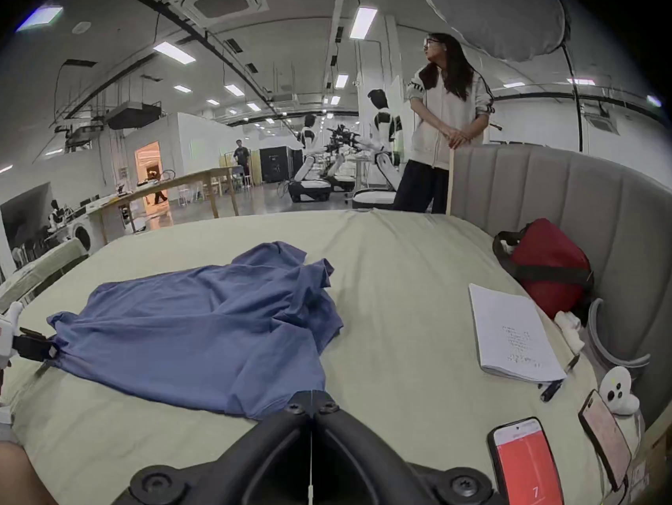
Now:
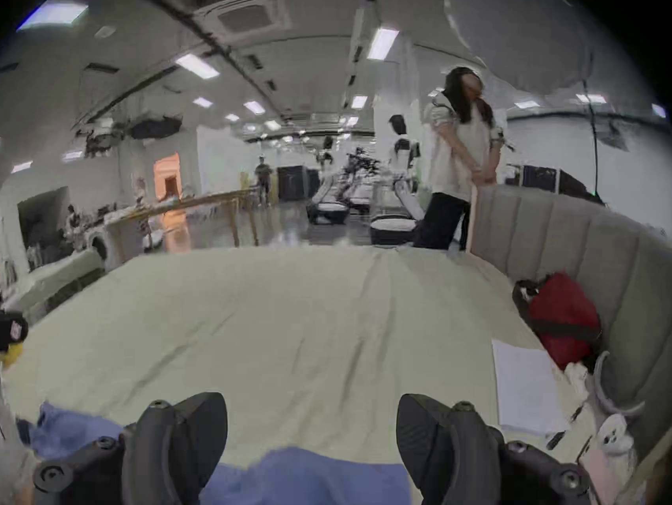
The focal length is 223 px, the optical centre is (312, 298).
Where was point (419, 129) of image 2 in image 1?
[401, 104]
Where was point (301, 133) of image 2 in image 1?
[283, 114]
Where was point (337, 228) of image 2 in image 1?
[320, 204]
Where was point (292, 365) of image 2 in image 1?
hidden
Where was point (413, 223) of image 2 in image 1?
[394, 194]
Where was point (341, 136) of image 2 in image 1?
[324, 117]
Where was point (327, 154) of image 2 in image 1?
[307, 131]
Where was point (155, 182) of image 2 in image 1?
[137, 171]
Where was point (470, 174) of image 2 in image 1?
[448, 140]
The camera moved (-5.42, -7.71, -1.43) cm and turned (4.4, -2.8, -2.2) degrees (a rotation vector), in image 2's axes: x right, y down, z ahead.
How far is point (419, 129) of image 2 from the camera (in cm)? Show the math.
In image 1: (401, 104)
Lens distortion: too large to triangulate
Estimated depth ≈ 310.9 cm
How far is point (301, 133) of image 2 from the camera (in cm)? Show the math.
In image 1: (283, 114)
Lens distortion: too large to triangulate
Estimated depth ≈ 613.4 cm
